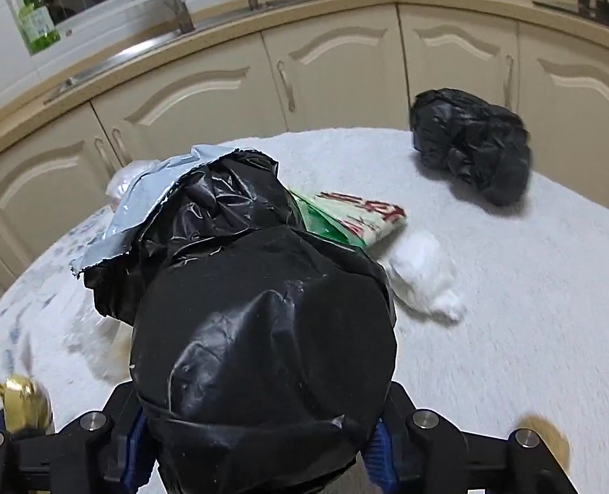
point column 123, row 154 distance from viewpoint (millimeters): 764
point column 164, row 237 distance from lens (millimeters): 120
greater camera distance (point column 317, row 318, point column 496, row 120): point column 496, row 120
point column 493, row 481 camera range (millimeters): 67
point column 434, row 245 farther than point column 131, row 287 by (millimeters): 70
